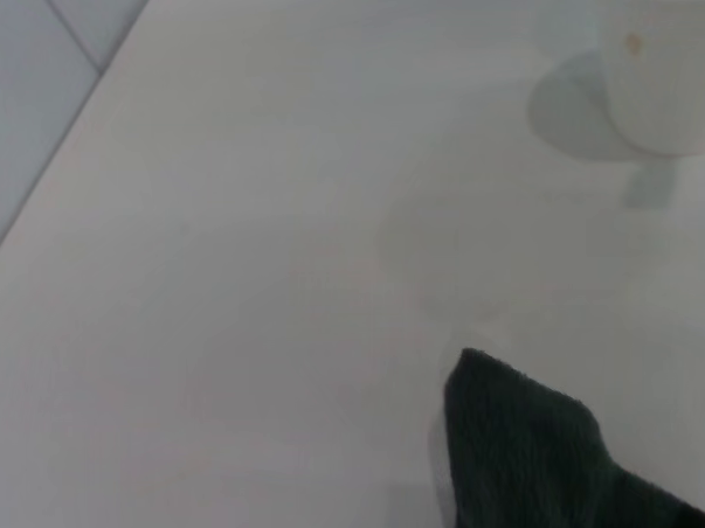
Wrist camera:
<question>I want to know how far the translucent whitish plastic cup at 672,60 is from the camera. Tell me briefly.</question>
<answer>Somewhere near 25.1 centimeters.</answer>
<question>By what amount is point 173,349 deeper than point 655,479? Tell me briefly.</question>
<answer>Just about 7.9 centimeters.</answer>
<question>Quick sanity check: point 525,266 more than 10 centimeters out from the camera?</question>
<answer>Yes</answer>
